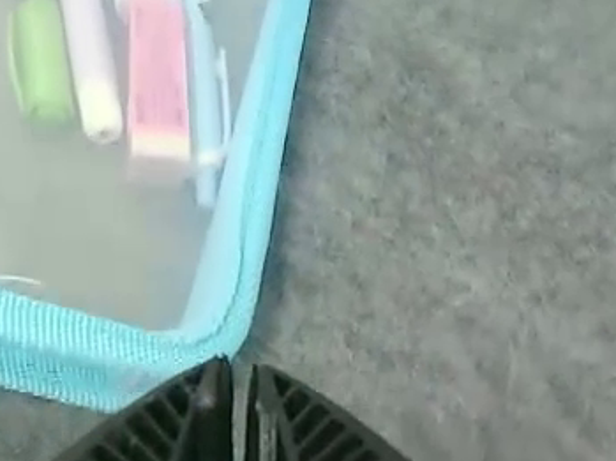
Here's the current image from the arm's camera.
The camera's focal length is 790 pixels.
Operator: What's the 3D distance point 419,329 to point 468,332? I need it in inches. Digits only.
Robot: 0.6
Operator: Please give distance of point 535,378 from point 484,428. I need it in inches. Digits only.
Robot: 0.9
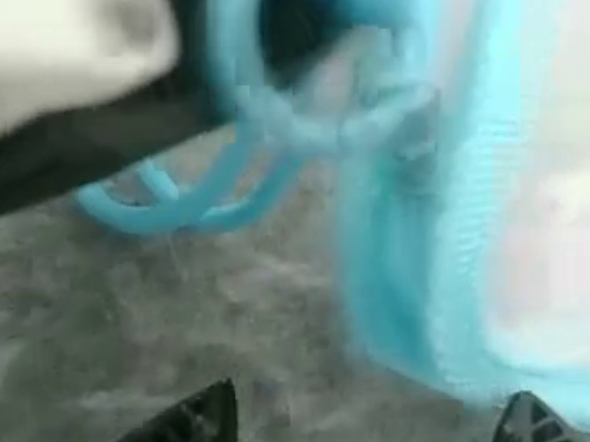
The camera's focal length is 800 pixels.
Operator: What's the 3D distance point 132,330 to point 170,264? I need it in inches. Digits only.
Robot: 0.7
Operator: Please give distance of point 318,191 from point 485,426. I need it in inches. Digits only.
Robot: 3.0
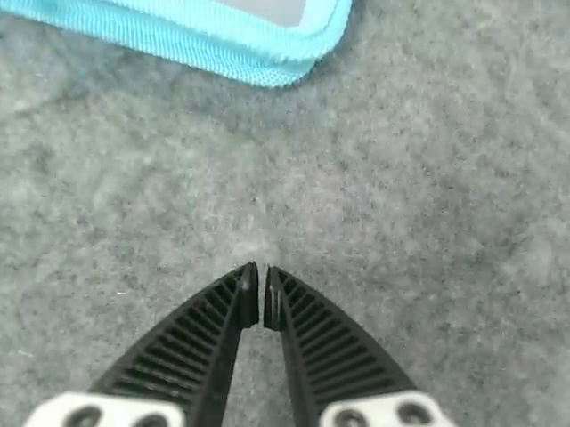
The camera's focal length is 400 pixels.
Operator: What's the 3D distance point 116,246 to point 184,338? I need it in inches. Digits only.
Robot: 2.1
Operator: Please give distance of point 541,186 from point 63,161. I need it in inches. Digits only.
Robot: 7.2
